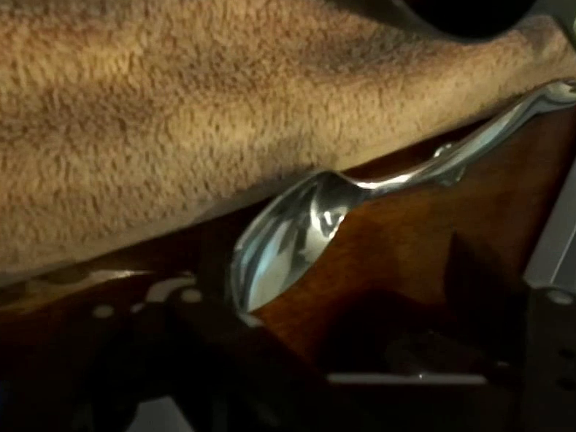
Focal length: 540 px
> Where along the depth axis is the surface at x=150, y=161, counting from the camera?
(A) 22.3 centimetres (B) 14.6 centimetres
(B)
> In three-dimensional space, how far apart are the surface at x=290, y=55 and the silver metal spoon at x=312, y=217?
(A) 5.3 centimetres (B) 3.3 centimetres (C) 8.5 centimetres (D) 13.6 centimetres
(A)
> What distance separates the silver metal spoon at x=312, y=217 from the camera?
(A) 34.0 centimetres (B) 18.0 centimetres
(B)
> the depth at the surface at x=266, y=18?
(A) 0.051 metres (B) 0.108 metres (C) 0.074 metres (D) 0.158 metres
(D)
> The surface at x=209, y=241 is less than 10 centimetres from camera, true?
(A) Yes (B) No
(B)
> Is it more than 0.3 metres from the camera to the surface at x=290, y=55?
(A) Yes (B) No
(B)
